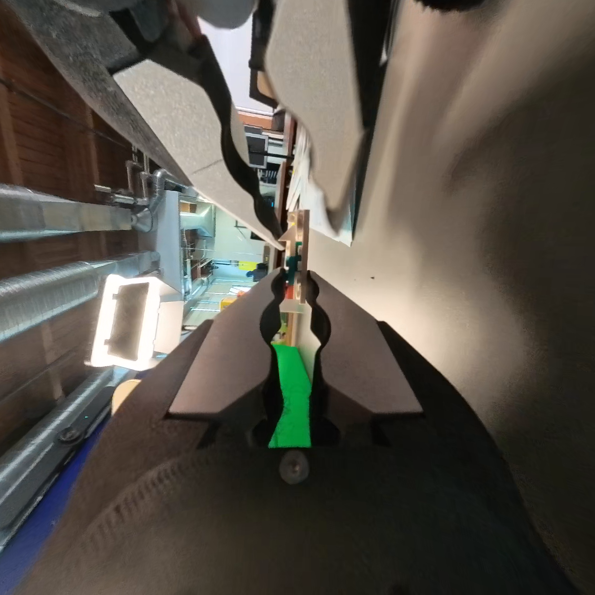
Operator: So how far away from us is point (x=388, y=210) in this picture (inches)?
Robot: 5.9
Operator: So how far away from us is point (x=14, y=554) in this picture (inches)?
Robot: 41.3
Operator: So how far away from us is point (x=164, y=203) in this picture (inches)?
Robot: 184.6
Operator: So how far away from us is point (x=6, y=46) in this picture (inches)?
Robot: 96.8
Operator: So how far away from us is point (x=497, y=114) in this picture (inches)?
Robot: 3.3
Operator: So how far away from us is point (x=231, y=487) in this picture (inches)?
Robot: 1.9
